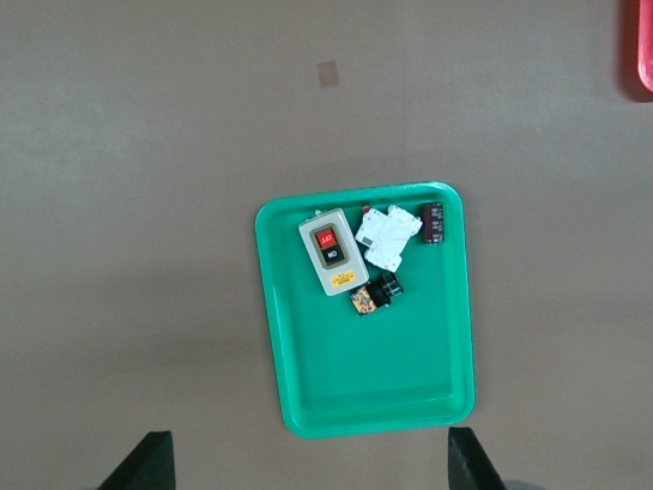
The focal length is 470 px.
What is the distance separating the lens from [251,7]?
57.9cm

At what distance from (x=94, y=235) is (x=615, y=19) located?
0.719 metres

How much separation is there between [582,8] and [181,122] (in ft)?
1.697

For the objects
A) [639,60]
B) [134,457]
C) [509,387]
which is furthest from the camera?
[509,387]

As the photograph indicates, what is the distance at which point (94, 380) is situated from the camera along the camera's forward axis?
0.662 metres

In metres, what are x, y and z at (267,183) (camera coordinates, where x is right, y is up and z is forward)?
(-0.076, 0.079, 0.610)

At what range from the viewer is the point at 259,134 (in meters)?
0.601

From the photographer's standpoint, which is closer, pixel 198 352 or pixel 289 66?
pixel 289 66

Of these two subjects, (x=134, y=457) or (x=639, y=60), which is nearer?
(x=134, y=457)

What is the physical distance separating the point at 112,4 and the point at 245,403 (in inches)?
21.49

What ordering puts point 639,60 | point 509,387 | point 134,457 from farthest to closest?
point 509,387 → point 639,60 → point 134,457

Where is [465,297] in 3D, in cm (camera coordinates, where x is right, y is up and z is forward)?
(18.2, -6.9, 60.0)

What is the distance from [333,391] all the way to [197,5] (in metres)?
0.531

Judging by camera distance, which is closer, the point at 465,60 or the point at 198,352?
the point at 465,60

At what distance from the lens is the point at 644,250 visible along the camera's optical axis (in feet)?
1.983

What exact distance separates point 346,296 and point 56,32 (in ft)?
1.613

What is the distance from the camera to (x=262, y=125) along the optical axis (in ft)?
1.967

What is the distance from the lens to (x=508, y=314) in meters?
0.624

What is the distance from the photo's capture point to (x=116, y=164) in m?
0.614

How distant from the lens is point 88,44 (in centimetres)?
59.3

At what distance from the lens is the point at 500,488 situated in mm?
111

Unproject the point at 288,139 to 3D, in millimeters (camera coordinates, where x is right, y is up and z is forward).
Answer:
(-49, 134, 601)

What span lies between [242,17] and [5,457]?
2.320 feet
